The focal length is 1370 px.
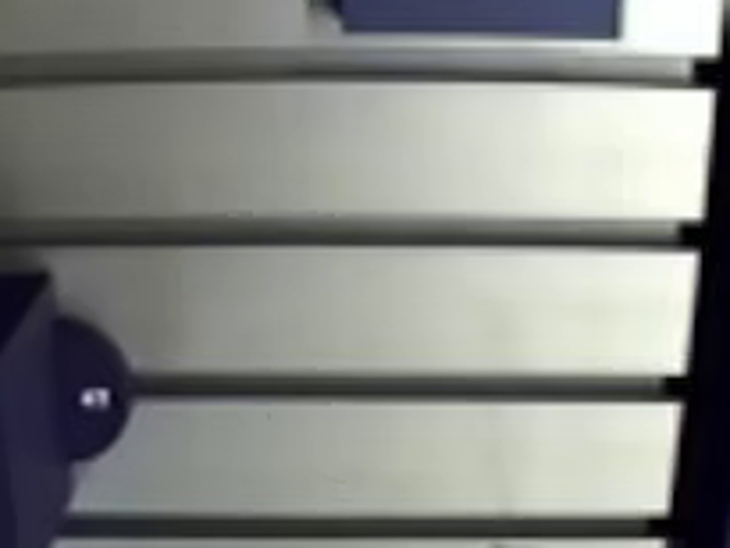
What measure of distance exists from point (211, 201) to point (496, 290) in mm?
89

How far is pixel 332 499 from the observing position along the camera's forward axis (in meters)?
0.43

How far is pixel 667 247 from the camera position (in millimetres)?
406

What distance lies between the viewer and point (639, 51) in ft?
1.25

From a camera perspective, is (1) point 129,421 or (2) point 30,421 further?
(1) point 129,421

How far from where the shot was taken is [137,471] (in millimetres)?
429

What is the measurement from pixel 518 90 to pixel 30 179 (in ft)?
0.47

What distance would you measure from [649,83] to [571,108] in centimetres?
2.5

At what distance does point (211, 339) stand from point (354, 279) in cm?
4.7

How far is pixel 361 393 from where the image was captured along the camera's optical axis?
42.5 centimetres

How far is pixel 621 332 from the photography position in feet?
1.35

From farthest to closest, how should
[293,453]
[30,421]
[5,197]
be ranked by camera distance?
[293,453]
[5,197]
[30,421]

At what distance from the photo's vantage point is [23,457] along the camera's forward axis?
0.36 metres

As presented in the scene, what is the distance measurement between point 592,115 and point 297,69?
0.09 meters

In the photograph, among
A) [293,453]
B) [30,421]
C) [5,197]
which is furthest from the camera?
[293,453]

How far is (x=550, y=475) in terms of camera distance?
16.85 inches

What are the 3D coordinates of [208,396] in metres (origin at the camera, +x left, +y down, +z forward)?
(0.049, 0.038, 0.423)

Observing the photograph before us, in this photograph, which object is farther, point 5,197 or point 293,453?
point 293,453

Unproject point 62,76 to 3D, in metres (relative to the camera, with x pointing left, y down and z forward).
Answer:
(0.089, -0.059, 0.394)

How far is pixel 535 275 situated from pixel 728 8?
0.322ft

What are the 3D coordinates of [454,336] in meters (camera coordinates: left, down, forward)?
(-0.027, 0.019, 0.414)

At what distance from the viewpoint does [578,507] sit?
0.43m
